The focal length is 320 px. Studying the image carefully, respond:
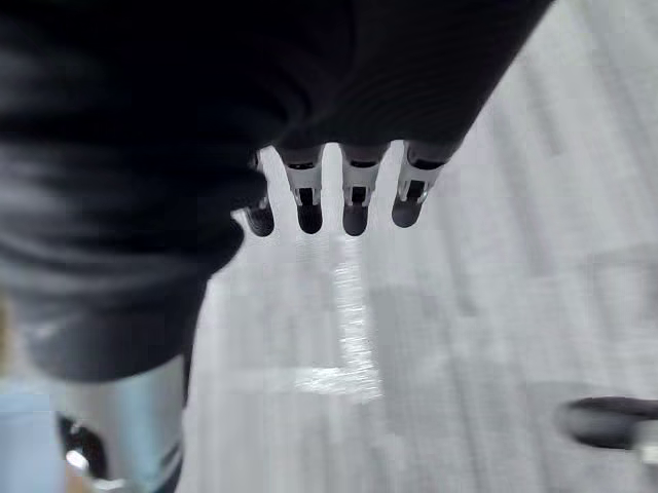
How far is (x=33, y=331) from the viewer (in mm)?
98

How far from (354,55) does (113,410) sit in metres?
0.162

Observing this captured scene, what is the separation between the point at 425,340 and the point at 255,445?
0.465 m

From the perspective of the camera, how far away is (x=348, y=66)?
0.238ft

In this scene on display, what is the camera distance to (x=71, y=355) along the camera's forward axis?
116 millimetres

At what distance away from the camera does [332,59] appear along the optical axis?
69 mm

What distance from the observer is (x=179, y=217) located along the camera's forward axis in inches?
2.99

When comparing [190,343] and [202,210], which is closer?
[202,210]

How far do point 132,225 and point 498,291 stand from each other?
0.503m

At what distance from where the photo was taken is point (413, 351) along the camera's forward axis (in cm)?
53.4

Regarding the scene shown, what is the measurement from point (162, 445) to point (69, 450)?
0.139 feet

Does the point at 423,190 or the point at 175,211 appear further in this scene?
the point at 423,190

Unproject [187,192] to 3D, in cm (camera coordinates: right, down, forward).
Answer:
(-2.8, -1.5, 7.0)

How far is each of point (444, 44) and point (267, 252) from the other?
0.681m

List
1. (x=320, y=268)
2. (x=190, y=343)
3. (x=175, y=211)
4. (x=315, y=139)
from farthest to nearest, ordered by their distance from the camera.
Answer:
(x=320, y=268) → (x=190, y=343) → (x=315, y=139) → (x=175, y=211)

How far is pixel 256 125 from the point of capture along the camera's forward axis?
0.070 meters

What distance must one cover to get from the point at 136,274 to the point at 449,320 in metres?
0.494

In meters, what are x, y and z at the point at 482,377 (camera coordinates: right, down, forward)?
(0.245, 0.170, 0.473)

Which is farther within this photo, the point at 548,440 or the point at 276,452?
the point at 276,452

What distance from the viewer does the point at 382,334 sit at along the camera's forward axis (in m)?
0.567

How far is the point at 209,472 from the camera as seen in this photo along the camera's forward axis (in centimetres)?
80.8

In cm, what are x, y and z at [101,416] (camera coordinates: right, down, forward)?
(-9.4, 6.8, 14.1)

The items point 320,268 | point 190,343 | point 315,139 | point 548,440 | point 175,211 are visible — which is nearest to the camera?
point 175,211
